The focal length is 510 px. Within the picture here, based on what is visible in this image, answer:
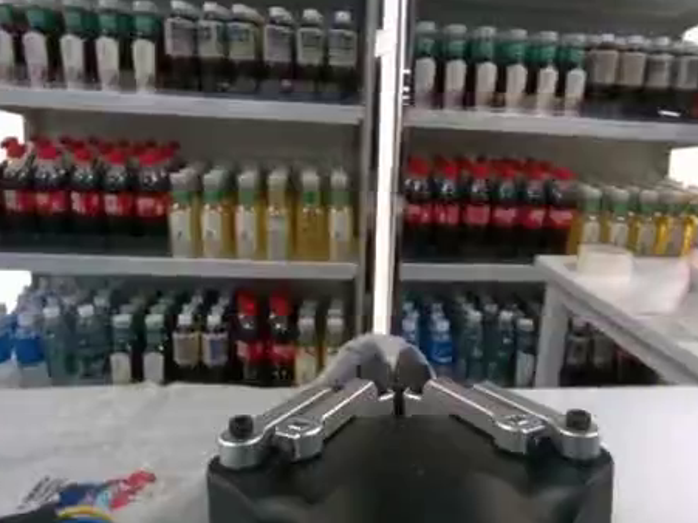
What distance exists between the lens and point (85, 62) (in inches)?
44.89

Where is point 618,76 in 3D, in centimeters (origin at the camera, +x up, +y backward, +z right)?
(44.3, -118.5, 64.6)

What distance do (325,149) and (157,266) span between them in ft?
1.976

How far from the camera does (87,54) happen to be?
1139 mm

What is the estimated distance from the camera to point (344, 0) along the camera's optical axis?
139.0 centimetres

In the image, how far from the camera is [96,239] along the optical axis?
1.206 meters

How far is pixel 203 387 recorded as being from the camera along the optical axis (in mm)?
477

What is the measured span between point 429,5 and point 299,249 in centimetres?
76.8

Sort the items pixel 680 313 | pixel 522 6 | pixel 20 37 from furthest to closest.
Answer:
pixel 522 6
pixel 20 37
pixel 680 313

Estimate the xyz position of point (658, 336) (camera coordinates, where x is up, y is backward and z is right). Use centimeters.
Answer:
(-10.0, -65.6, 41.3)

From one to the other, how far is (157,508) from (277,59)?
1034mm

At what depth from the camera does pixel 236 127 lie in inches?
57.96

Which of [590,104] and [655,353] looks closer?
[655,353]

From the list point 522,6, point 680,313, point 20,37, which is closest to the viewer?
point 680,313

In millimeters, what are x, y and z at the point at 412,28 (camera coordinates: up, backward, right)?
(483, -1057, 133)

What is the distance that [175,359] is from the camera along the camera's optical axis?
124.3 cm

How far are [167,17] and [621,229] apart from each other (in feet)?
3.800

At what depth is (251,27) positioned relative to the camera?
1.147 meters

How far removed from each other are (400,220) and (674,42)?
81.3cm

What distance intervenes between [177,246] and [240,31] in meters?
0.500

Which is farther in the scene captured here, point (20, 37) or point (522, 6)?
point (522, 6)

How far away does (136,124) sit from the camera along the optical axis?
1447 mm

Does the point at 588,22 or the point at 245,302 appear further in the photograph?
the point at 588,22
